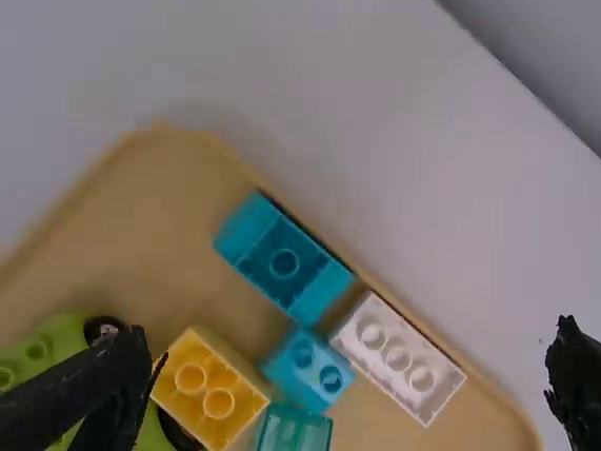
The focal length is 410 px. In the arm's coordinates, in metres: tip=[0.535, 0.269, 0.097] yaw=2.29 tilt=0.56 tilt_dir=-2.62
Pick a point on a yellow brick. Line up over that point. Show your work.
Yellow brick: at (213, 391)
Where the gripper would land: (323, 296)
Gap right in the image: about -0.048 m
Gap up in the image: about -0.040 m
Image right, in the arm's axes = (cos(yaw), sin(yaw)) = (cos(2.29), sin(2.29)) = (-0.659, 0.752)
Image up, in the arm's axes = (-sin(yaw), cos(yaw)) = (-0.752, -0.659)
Move = gap right * image right + gap up * image up = -0.048 * (-0.659, 0.752) + (-0.040) * (-0.752, -0.659) = (0.062, -0.010) m
Goal = tip + move = (0.535, 0.269) + (0.062, -0.010) = (0.597, 0.259) m
Length of the move = sqrt(0.062^2 + (-0.010)^2) = 0.063 m
Lined up already (within 0.02 m)? 0.063 >= 0.02, so no
